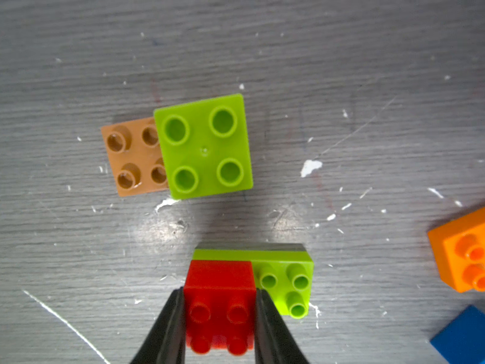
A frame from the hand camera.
If the camera photo were rotated 180 degrees, which side of the tan brick near x=132, y=158 would the red lego brick near x=220, y=284 appear on: left or right?
Answer: Left
First claim: the lime green oblong brick near x=285, y=277 is closer to the camera than the lime green square brick near x=203, y=146. Second claim: the lime green square brick near x=203, y=146 is closer to the camera than the lime green oblong brick near x=285, y=277. Which should be accepted, the second claim or the first claim?
Answer: The second claim
If this photo were rotated 90 degrees clockwise, would the tan brick near x=132, y=158 be below or above the lime green oblong brick near x=285, y=277?
Answer: Above
With +z pointing forward from the camera, does the lime green square brick near x=203, y=146 have the lesser z coordinate compared with the lime green oblong brick near x=285, y=277?
Answer: Yes
A point further along the ray from the lime green square brick near x=203, y=146 past the lime green oblong brick near x=285, y=277 lies on which side of the lime green oblong brick near x=285, y=277, right or left?
Answer: Right
